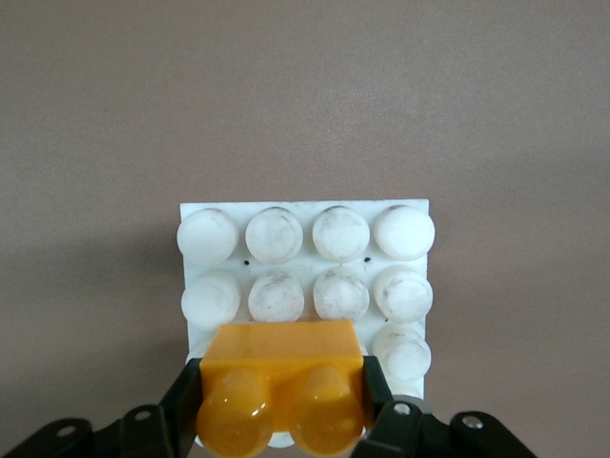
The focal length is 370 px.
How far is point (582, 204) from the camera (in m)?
0.200
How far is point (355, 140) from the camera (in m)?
0.191
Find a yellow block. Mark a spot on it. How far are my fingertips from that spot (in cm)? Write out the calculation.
Where the fingertips would meet: pixel (284, 373), depth ≈ 16.4 cm
Yellow block: pixel (282, 386), depth ≈ 13.9 cm
Forward = object depth - fingertip depth = 13.9 - 16.4 = -2.5 cm
Right of the fingertips ≈ 0.1 cm
Down from the fingertips ≈ -0.4 cm
Total distance = √(forward² + right² + down²) = √((-2.5)² + 0.1² + (-0.4)²) = 2.5 cm
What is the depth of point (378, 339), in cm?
19.1
